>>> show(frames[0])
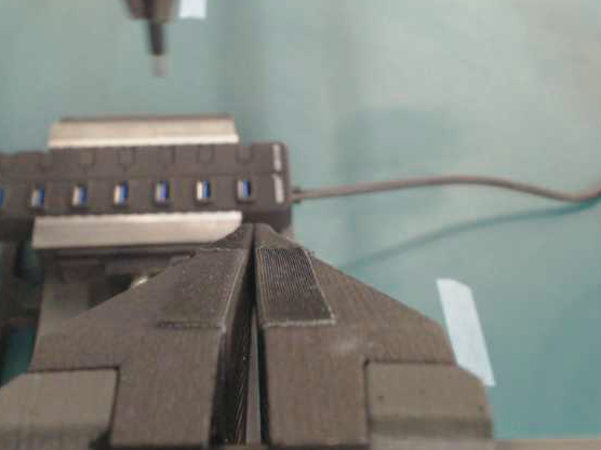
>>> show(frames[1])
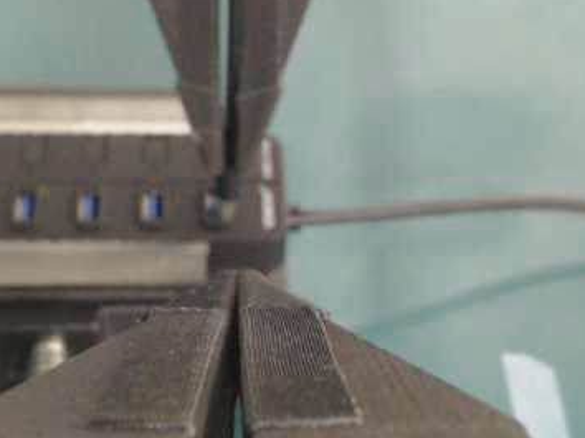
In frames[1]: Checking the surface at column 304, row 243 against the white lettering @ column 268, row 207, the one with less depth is the white lettering @ column 268, row 207.
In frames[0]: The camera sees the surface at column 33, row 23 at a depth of 19.8in.
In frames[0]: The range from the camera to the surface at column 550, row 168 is 17.6in.
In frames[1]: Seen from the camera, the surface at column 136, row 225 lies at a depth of 13.7in.
